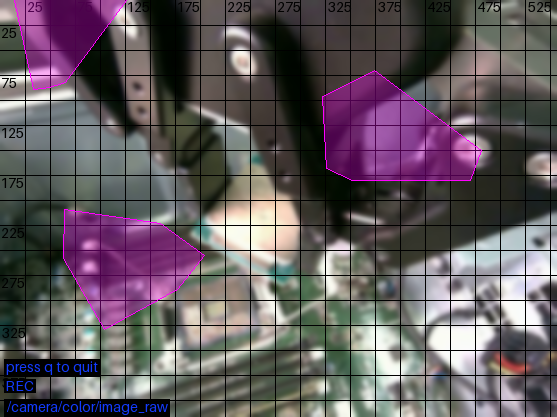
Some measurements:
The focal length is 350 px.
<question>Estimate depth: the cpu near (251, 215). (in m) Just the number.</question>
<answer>0.147</answer>
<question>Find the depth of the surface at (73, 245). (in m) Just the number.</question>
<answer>0.297</answer>
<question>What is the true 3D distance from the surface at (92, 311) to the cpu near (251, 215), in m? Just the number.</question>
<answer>0.194</answer>
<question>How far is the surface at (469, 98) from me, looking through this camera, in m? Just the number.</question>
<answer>0.060</answer>
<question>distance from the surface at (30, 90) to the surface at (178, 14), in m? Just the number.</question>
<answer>0.161</answer>
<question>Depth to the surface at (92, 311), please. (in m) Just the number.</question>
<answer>0.265</answer>
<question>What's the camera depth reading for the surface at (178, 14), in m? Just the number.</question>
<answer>0.070</answer>
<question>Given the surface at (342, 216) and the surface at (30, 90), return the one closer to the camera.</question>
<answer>surface at (342, 216)</answer>
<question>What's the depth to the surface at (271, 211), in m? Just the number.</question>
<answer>0.148</answer>
